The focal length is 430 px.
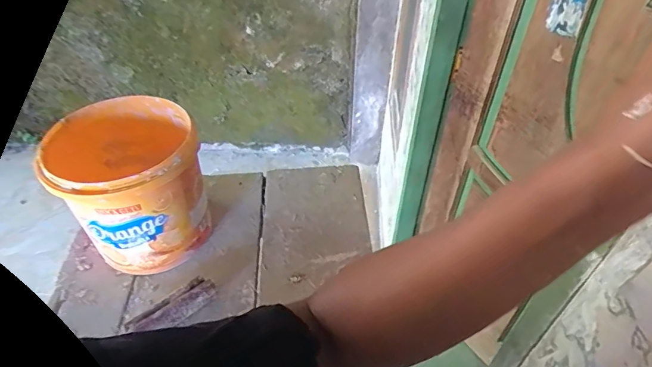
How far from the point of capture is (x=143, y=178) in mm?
422

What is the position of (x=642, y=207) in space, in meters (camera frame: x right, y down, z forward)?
(0.146, 0.011, 0.198)

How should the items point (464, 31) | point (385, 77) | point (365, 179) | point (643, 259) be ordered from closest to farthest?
1. point (643, 259)
2. point (464, 31)
3. point (385, 77)
4. point (365, 179)

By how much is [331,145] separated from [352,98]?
320 mm

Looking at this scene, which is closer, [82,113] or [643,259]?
[643,259]

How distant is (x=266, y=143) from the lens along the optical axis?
2230mm

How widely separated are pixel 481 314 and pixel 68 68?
2.054m

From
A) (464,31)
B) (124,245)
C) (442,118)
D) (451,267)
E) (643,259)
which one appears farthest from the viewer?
(442,118)

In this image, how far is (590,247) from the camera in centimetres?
22.6

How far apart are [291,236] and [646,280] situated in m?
0.380

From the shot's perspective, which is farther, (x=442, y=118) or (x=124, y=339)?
(x=442, y=118)

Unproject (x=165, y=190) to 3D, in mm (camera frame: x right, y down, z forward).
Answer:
(-168, 8, 453)

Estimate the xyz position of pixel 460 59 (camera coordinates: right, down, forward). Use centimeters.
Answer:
(34.1, -31.5, 109.0)

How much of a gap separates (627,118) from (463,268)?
112 mm

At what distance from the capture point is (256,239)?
56.1 centimetres

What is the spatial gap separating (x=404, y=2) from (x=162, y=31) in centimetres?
100.6

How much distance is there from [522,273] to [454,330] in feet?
0.217

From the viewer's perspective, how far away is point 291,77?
1.959 meters

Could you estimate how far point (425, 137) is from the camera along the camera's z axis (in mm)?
1334

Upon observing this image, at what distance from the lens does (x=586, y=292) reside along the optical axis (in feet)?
1.198

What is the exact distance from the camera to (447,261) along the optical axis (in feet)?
0.820

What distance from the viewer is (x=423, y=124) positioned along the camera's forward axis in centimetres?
131.6
